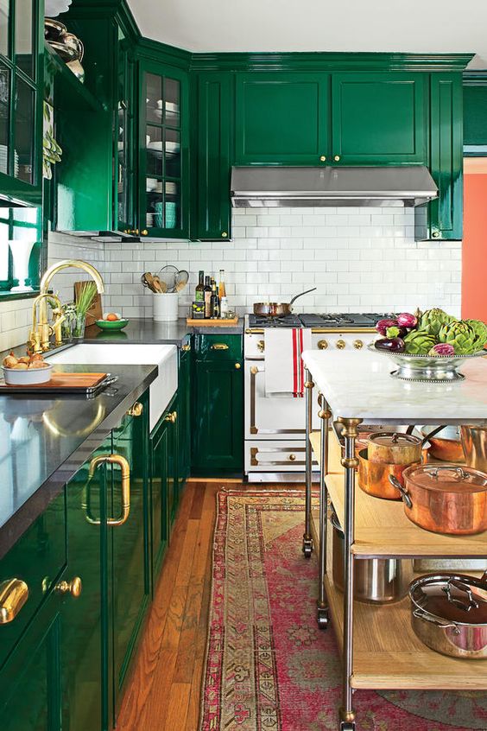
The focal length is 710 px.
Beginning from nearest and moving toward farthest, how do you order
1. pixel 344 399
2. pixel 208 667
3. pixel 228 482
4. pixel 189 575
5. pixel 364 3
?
pixel 344 399 < pixel 208 667 < pixel 189 575 < pixel 364 3 < pixel 228 482

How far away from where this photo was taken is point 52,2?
299 centimetres

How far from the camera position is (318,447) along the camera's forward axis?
289 cm

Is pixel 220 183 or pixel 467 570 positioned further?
pixel 220 183

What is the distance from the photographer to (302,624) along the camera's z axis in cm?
266

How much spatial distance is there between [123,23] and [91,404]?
2861 millimetres

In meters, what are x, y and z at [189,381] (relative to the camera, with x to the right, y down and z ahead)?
(-0.33, 0.10, 4.33)

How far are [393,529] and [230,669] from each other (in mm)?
816

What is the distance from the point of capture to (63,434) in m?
1.47

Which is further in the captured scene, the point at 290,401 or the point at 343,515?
the point at 290,401

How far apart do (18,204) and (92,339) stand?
5.25 feet

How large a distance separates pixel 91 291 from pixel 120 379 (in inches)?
69.5

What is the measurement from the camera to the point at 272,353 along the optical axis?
430cm

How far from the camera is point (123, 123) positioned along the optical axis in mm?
4008

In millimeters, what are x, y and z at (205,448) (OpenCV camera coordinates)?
(-236, 519, 4465)

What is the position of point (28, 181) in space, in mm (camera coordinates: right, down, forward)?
(-627, -534, 2064)

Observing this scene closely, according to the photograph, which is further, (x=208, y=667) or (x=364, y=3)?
(x=364, y=3)

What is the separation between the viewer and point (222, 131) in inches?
182

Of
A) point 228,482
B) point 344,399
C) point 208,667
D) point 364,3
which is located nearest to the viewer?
point 344,399

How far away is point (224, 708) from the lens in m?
2.14

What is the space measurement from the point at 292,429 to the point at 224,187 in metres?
1.63

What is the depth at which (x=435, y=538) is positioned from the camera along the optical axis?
1.90 meters

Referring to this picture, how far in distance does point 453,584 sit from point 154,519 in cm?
110
